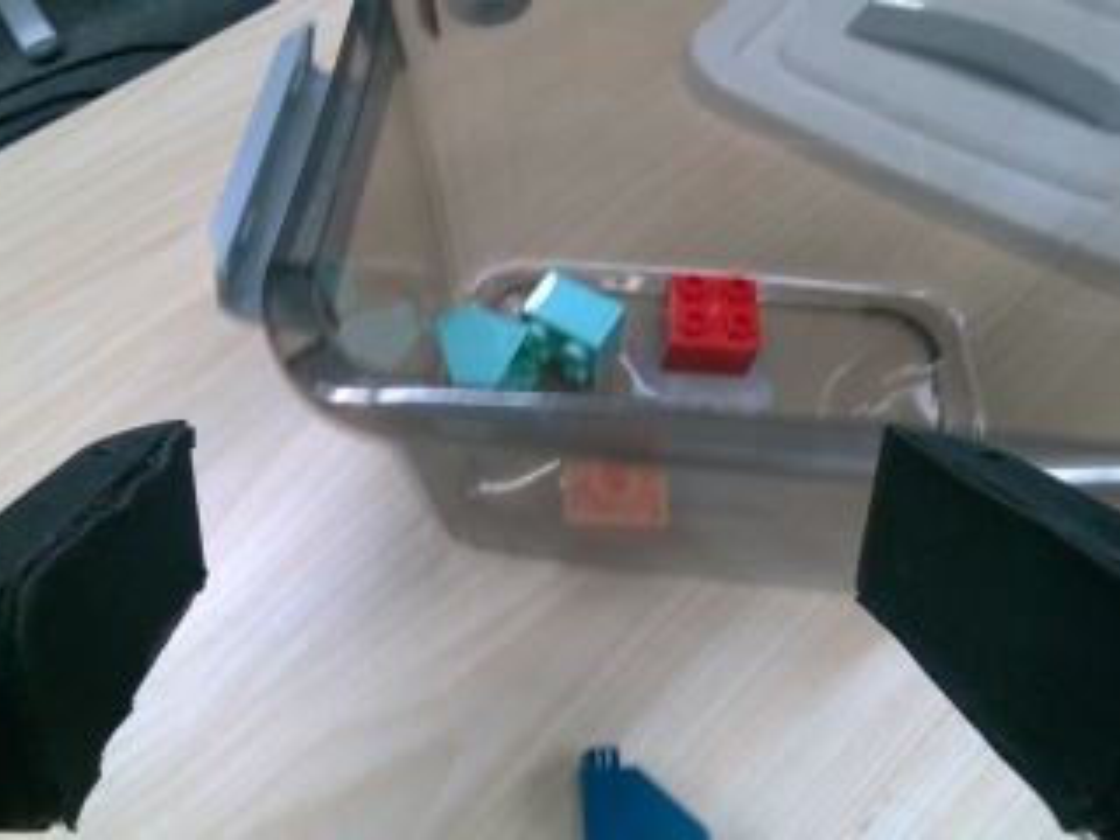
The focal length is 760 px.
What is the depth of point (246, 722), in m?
0.242
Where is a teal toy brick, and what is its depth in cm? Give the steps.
Pixel: (579, 316)
Edge pixels: (554, 364), (590, 292)
Apparent size = √((590 − 554)² + (364 − 292)²) = 80 px
Actual size ≈ 2.8 cm
Distance from the camera = focal length × actual size ÷ apparent size = 760 × 2.8 ÷ 80 = 26.6 cm
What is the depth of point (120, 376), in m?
0.310
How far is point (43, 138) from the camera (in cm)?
38.4
